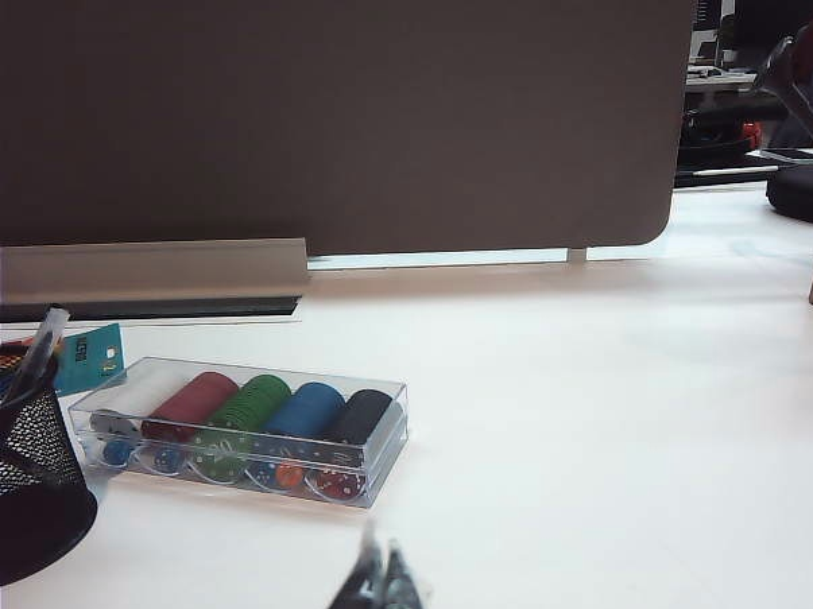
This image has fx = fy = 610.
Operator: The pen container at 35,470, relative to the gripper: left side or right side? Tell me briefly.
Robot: Should be left.
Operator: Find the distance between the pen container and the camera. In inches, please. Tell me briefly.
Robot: 12.5 inches from the camera.
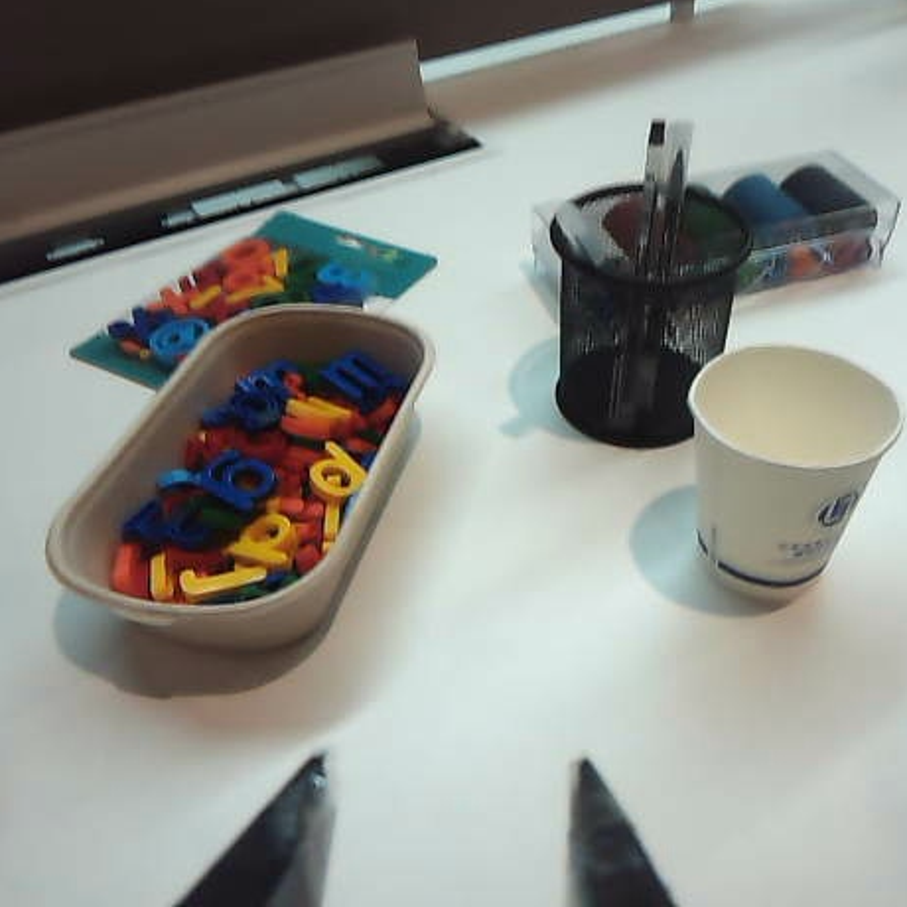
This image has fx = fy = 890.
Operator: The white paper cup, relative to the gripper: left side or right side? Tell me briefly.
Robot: Should be right.
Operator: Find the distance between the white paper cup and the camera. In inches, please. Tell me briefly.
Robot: 11.8 inches from the camera.
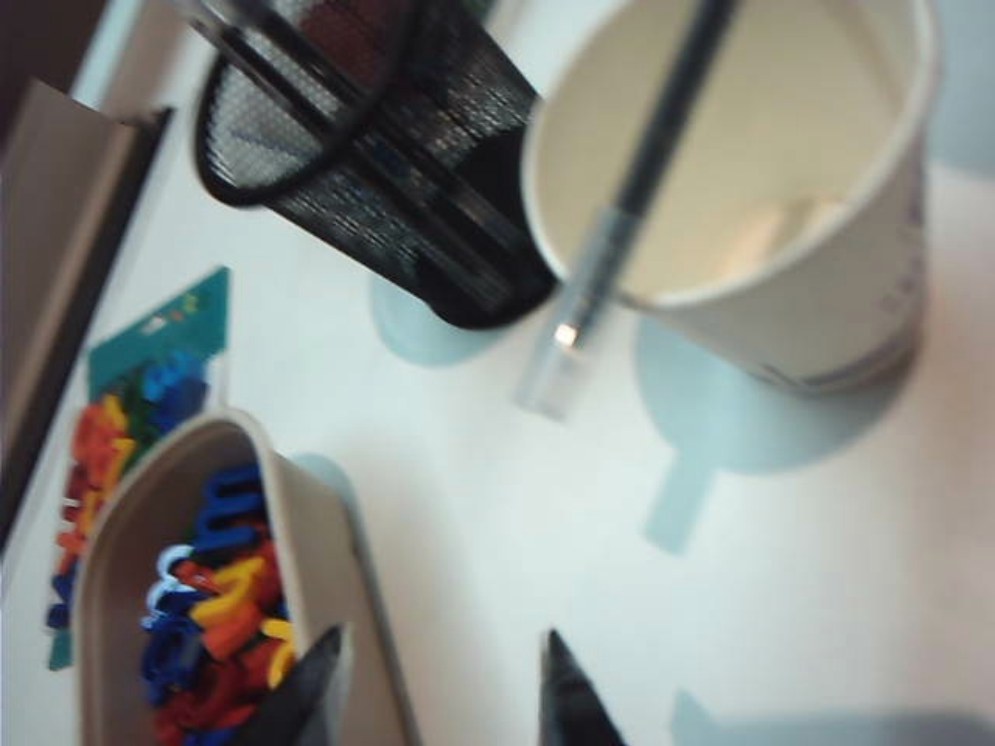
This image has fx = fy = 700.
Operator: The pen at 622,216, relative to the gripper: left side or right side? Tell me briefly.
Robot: Should be right.
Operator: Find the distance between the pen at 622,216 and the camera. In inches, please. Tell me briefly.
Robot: 4.6 inches from the camera.
